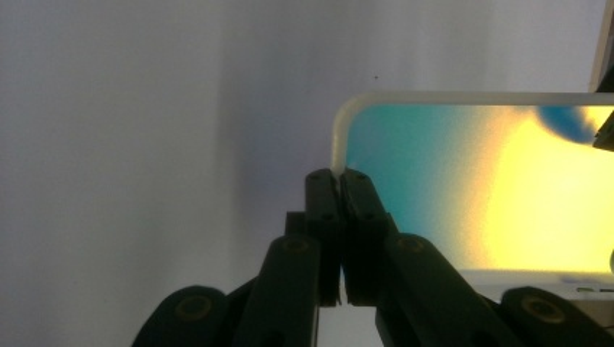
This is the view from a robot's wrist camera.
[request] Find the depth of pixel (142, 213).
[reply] 12.6 centimetres
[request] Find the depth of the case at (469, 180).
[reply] 9.7 centimetres
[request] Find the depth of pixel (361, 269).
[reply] 7.6 centimetres
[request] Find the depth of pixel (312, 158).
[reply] 16.7 centimetres
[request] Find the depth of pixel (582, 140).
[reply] 9.7 centimetres
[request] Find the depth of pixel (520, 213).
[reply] 10.3 centimetres
